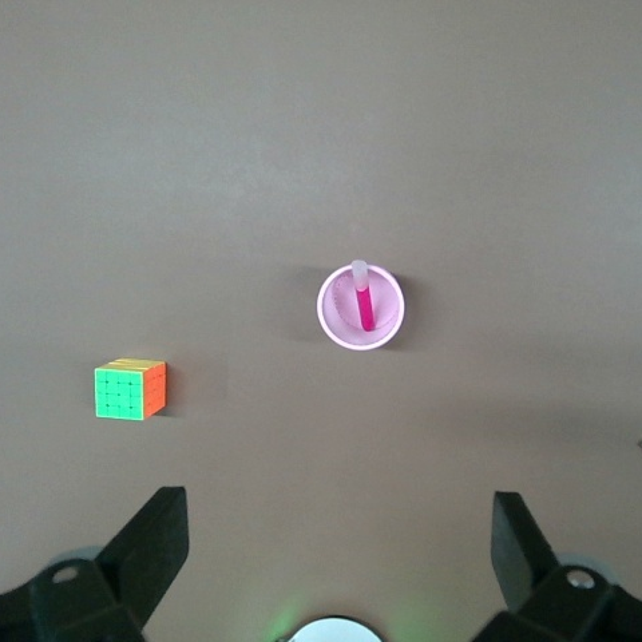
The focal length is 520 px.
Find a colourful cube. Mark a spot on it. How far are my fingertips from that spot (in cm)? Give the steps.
Where the fingertips would meet: at (340, 522), depth ≈ 16.4 cm
Colourful cube: at (130, 384), depth ≈ 60.8 cm
Ahead = object depth − fingertip depth = 60.8 − 16.4 = 44.4 cm
Right of the fingertips ≈ -27.5 cm
Down from the fingertips ≈ 0.6 cm
Straight-line distance = √(ahead² + right² + down²) = √(44.4² + (-27.5)² + 0.6²) = 52.2 cm
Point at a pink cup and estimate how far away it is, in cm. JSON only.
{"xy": [337, 308], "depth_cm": 61.8}
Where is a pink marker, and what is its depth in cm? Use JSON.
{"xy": [359, 266], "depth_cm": 53.9}
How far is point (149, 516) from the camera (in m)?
0.13
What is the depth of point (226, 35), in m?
0.60
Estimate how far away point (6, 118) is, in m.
0.63
